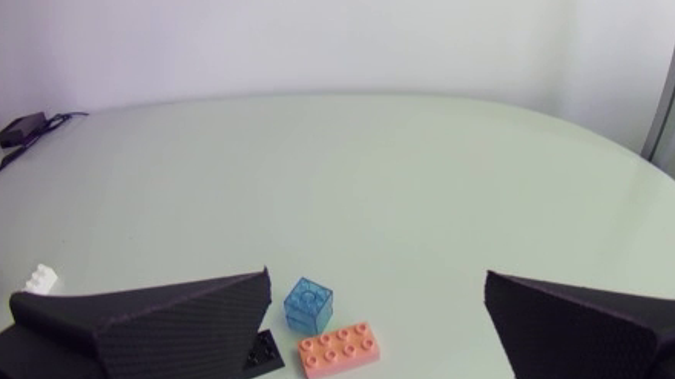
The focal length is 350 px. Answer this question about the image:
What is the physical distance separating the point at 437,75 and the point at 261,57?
38.6 cm

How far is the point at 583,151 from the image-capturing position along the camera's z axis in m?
0.510

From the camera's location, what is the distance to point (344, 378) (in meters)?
0.260

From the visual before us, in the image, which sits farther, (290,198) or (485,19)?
(485,19)

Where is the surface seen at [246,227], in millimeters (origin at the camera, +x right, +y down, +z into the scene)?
(-113, 46, 418)

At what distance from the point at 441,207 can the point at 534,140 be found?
0.898 ft

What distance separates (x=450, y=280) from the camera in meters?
0.331

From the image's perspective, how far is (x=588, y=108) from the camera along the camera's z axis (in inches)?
26.15

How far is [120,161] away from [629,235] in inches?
33.62

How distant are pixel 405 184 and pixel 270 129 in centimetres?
28.6

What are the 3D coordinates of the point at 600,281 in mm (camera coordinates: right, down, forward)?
(286, 104, 296)

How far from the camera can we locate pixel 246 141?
59.4 cm

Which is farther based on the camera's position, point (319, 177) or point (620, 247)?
point (319, 177)

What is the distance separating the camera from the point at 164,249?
1.294ft

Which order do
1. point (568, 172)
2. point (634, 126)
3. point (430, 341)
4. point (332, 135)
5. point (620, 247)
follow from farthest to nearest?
point (634, 126) → point (332, 135) → point (568, 172) → point (620, 247) → point (430, 341)

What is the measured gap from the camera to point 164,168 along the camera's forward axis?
55.0cm

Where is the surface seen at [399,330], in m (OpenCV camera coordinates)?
(0.053, 0.127, 0.292)

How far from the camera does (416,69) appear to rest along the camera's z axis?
2.280 feet

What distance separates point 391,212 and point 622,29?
693 millimetres

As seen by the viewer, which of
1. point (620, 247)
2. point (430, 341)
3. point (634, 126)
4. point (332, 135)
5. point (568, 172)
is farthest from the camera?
point (634, 126)

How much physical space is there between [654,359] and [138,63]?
0.986m

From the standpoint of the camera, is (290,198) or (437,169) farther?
(437,169)

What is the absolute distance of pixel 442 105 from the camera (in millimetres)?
673
